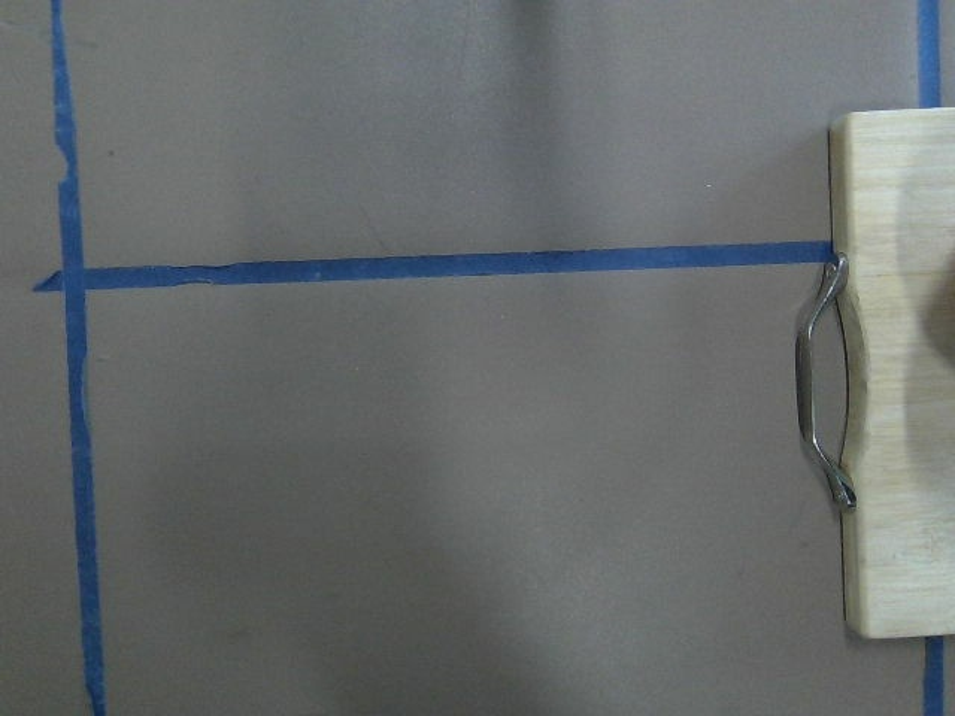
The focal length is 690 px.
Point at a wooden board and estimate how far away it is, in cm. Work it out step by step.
Position in the image: (893, 157)
Edge pixels: (893, 112), (893, 636)
Size in the image = 636 - 112 = 524 px
True size ≈ 23.7 cm
Distance = focal length × true size / size in the image = 690 × 23.7 / 524 = 31.2 cm
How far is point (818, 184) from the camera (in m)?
0.322
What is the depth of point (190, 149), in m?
0.320
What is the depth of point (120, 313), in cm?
32.3
